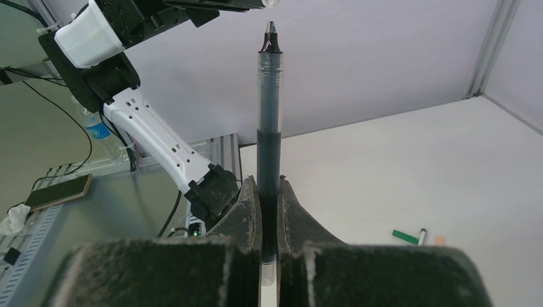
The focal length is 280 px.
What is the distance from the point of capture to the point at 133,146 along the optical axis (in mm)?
767

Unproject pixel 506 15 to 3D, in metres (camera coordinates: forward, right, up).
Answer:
(0.676, 0.575, 0.343)

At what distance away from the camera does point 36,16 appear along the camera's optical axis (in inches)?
21.98

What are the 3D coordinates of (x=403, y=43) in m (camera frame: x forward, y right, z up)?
(0.711, 0.337, 0.286)

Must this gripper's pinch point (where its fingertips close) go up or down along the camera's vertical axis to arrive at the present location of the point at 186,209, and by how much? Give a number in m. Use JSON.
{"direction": "down", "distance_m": 0.111}

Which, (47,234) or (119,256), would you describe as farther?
(47,234)

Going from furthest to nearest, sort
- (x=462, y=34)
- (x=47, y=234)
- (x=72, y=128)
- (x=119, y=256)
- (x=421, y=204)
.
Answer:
(x=72, y=128)
(x=462, y=34)
(x=47, y=234)
(x=421, y=204)
(x=119, y=256)

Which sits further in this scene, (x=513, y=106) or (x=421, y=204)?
(x=513, y=106)

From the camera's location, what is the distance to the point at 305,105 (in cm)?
78.7

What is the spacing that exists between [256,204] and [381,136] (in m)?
0.682

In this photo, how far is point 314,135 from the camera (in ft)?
2.503

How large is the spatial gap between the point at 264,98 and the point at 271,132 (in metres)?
0.013

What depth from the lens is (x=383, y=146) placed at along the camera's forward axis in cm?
69.2

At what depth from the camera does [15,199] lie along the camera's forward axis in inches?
29.88

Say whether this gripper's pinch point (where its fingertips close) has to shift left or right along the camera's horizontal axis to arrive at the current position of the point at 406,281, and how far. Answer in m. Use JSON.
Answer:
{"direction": "right", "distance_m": 0.017}

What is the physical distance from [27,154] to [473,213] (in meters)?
1.183

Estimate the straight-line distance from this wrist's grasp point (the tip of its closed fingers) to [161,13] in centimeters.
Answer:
20.5

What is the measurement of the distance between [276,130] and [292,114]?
2.310ft

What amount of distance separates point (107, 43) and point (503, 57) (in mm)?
907

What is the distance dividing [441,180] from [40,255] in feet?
2.891

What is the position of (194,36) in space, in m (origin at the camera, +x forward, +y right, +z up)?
(0.627, -0.182, 0.269)

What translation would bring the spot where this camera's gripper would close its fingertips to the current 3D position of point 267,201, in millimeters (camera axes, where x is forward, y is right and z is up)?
(-40, -1, -2)

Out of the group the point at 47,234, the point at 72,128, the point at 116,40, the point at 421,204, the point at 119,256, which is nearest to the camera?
the point at 119,256

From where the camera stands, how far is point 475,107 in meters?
0.755

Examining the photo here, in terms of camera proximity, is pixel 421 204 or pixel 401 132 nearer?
pixel 421 204

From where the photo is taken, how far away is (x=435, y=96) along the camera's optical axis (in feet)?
2.731

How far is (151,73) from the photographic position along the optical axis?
2.187ft
